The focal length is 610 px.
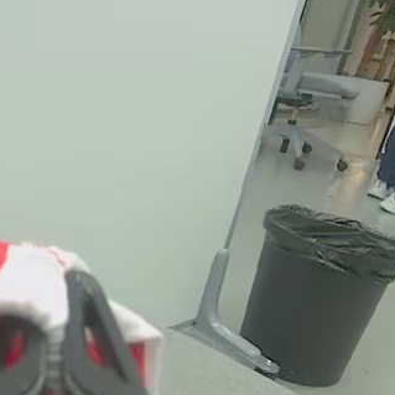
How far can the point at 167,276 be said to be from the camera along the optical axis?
3.842 ft

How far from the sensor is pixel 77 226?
0.918 m

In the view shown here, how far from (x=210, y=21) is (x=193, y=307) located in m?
0.572

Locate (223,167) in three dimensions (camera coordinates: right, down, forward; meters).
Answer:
(0.045, -0.056, 1.194)

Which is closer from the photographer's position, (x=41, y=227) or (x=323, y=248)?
(x=41, y=227)

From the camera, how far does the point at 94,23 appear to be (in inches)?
32.21

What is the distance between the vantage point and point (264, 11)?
1.122 m

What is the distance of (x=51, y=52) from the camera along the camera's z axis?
2.534 ft

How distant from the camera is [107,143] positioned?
35.94 inches

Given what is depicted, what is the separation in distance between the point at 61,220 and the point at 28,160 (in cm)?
12.4

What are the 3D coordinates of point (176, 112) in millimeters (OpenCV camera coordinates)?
(-35, -139, 1022)

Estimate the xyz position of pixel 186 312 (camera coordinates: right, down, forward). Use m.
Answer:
(-0.020, 0.234, 1.268)

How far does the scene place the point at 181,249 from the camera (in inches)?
46.29

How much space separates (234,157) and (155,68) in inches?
12.53

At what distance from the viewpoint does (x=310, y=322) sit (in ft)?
4.247

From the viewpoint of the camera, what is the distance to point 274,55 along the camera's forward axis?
1.186 meters

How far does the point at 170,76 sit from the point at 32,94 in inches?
10.65

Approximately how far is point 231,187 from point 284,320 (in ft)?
0.982

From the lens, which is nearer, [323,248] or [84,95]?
[84,95]

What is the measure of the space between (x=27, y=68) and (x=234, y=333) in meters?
0.844
